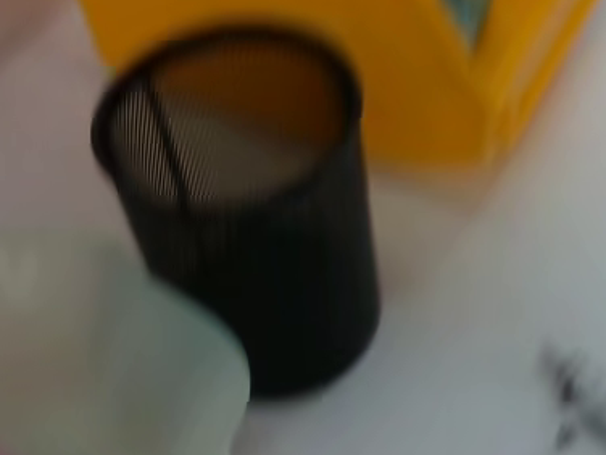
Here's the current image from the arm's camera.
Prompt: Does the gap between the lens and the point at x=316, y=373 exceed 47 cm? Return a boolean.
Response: false

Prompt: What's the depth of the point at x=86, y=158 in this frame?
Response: about 44.3 cm

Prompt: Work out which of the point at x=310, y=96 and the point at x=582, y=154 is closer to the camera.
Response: the point at x=310, y=96

